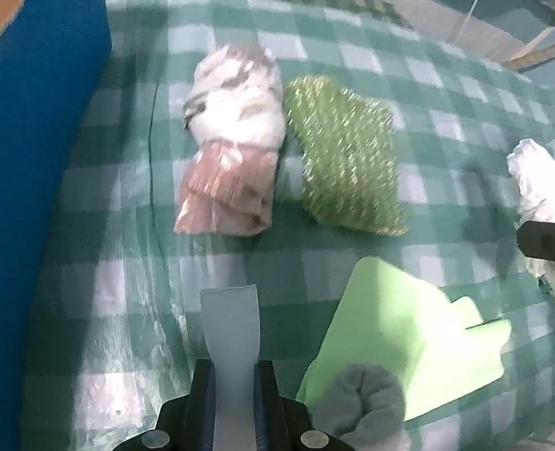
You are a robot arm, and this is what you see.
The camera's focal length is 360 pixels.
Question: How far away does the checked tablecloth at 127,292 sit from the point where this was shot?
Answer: Looks like 174 mm.

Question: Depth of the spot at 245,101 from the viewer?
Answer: That's 178 mm.

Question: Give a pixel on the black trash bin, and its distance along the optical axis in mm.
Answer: This image doesn't seem to have a black trash bin in it.

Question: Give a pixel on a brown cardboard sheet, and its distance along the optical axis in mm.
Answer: The camera can't see the brown cardboard sheet from here.

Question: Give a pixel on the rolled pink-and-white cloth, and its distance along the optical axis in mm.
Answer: 238,140, 175 mm

